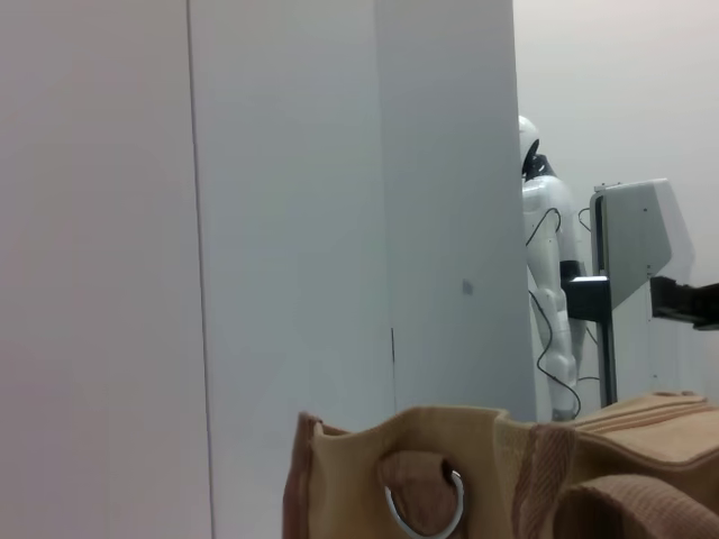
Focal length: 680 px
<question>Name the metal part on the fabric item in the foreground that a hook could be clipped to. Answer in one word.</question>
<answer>Ring</answer>
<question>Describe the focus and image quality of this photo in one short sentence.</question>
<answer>The image is somewhat soft and grainy, but the main shapes are clear.</answer>
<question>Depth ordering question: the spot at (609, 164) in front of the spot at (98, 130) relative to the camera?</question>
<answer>Nope.</answer>
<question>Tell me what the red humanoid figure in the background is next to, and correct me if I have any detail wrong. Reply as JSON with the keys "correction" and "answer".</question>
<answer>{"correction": "The humanoid figure is white with black parts, not red.", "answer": "It is next to a grey and black upright stand."}</answer>
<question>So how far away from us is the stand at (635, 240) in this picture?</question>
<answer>The stand at (635, 240) sits about 212.0 cm away.</answer>
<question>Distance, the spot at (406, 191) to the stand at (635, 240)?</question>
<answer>Just about 138.5 cm.</answer>
